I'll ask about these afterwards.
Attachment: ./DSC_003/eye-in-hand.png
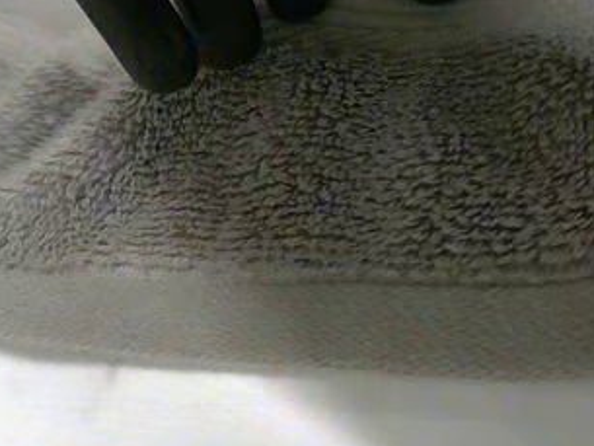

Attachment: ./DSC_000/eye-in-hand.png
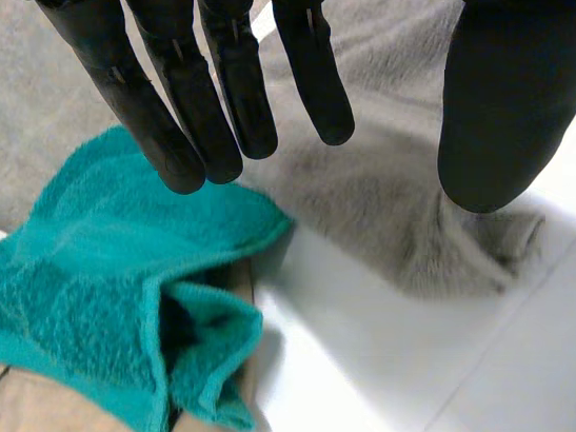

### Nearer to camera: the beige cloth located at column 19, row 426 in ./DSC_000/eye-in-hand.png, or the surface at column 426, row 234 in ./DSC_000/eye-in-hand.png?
surface at column 426, row 234 in ./DSC_000/eye-in-hand.png

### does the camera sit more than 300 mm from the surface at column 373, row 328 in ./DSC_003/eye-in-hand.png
No.

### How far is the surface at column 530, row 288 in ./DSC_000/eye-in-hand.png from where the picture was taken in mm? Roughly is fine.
116

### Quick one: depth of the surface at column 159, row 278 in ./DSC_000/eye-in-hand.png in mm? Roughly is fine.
152

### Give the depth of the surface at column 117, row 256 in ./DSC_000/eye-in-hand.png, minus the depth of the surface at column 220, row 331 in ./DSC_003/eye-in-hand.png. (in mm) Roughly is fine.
38

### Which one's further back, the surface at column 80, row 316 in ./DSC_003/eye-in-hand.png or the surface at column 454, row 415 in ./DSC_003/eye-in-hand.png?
surface at column 80, row 316 in ./DSC_003/eye-in-hand.png

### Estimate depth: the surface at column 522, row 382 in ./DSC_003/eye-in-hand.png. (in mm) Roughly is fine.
118

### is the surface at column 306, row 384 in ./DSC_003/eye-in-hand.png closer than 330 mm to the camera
Yes.

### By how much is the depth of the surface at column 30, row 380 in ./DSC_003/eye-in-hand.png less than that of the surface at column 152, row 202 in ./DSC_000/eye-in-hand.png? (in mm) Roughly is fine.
55

